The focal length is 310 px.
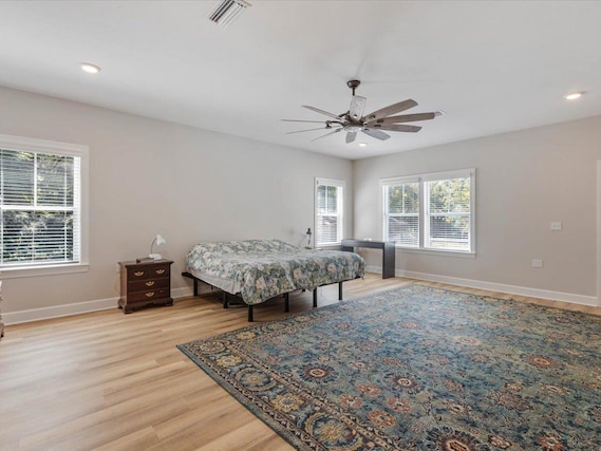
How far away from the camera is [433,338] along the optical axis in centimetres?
325

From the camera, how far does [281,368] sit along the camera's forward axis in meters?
2.59

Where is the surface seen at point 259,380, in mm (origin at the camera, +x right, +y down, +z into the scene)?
(-319, 1196, 2382)

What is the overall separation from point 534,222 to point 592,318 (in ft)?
5.61

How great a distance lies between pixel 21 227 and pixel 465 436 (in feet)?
16.1

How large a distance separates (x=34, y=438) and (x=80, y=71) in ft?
10.7

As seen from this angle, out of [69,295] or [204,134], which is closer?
[69,295]

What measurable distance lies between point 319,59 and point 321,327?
2810 millimetres

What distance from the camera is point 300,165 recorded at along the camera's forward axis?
6668 mm

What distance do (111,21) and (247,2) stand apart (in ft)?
3.72

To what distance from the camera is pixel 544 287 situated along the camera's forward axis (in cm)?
502

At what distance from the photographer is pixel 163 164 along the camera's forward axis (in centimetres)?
480

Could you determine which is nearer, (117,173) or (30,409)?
(30,409)

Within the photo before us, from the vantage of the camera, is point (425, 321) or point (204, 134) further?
point (204, 134)

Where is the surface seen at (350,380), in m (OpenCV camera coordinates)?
(0.38, 1.20, 2.39)

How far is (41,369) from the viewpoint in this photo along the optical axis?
8.34 feet

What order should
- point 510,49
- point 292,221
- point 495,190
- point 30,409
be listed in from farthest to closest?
point 292,221
point 495,190
point 510,49
point 30,409

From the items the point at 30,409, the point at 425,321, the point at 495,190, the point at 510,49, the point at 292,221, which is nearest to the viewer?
the point at 30,409

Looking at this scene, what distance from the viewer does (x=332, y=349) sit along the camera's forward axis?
297 centimetres

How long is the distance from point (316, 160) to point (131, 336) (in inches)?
199

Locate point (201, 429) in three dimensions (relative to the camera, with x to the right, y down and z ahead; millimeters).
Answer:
(-590, 1209, 1831)

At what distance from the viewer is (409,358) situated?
277cm

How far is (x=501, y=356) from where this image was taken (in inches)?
111
